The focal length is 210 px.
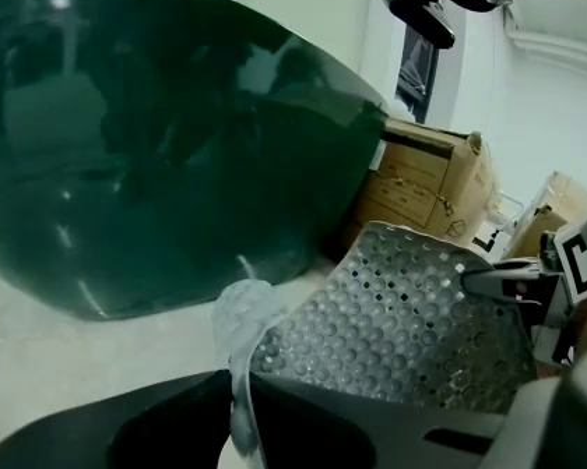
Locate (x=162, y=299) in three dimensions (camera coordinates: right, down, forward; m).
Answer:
(-0.252, 0.124, 0.345)

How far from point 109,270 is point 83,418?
297mm

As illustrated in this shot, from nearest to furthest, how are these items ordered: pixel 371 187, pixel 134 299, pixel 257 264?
1. pixel 134 299
2. pixel 257 264
3. pixel 371 187

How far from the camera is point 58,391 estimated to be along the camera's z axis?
0.464ft

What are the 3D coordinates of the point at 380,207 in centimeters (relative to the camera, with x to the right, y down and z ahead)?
(28.2, -9.1, 69.9)

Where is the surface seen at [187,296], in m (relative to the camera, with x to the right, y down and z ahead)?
(-0.215, 0.127, 0.384)

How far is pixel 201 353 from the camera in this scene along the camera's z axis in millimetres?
327

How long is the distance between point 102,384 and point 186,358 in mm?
159

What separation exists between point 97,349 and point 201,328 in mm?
217

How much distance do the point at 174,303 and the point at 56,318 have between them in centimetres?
27.7

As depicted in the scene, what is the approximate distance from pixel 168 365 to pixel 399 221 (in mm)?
707

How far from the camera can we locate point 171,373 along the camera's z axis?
0.877 ft

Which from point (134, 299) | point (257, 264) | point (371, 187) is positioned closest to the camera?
point (134, 299)

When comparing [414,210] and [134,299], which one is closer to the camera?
[134,299]

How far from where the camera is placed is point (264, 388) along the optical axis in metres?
0.076

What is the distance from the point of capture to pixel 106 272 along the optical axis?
236 millimetres

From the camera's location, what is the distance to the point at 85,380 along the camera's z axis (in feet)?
0.607

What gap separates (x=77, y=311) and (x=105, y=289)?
121 mm

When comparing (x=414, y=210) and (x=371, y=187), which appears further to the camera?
(x=371, y=187)

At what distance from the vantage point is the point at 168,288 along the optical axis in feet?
1.095

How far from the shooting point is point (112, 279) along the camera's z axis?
24.8 cm

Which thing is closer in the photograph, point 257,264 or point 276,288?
point 257,264

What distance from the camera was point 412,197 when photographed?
61.5 cm
